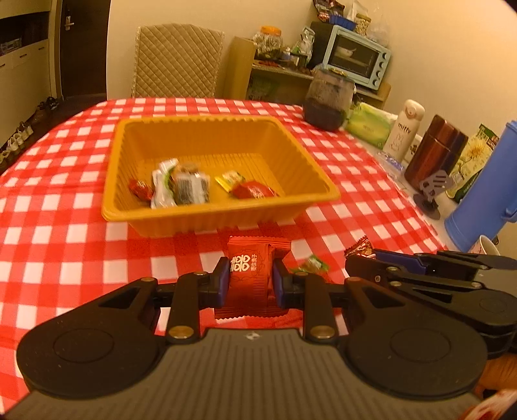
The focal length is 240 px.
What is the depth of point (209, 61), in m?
1.035
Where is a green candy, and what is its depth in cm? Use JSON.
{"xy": [312, 263], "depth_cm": 26.8}
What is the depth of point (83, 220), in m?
0.252
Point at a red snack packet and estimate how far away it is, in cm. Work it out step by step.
Position in the image: (255, 254)
Endpoints: (251, 316), (253, 236)
Size in the image = sqrt((253 - 251)^2 + (316 - 236)^2) = 80 px
Actual size: about 4.9 cm
Distance from the camera = focal length * actual size / size in the image = 240 * 4.9 / 80 = 14.7 cm
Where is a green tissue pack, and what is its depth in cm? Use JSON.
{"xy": [368, 128], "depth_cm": 64.3}
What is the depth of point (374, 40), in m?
1.069
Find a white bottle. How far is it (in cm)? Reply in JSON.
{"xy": [404, 131], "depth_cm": 52.1}
